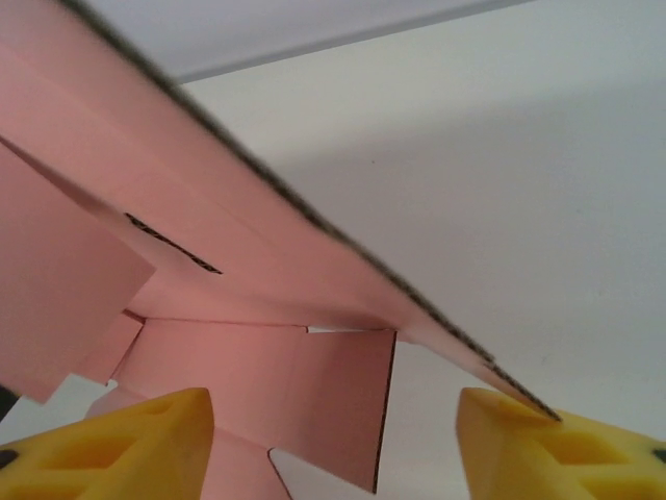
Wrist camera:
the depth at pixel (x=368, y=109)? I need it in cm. 38.1 centimeters.
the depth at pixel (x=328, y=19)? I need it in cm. 45.9 centimeters.
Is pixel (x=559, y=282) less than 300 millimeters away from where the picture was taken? Yes.
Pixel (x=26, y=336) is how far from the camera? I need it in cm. 8.5 centimeters.
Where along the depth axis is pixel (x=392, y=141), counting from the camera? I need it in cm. 35.2 centimeters.
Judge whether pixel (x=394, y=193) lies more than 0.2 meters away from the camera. Yes.
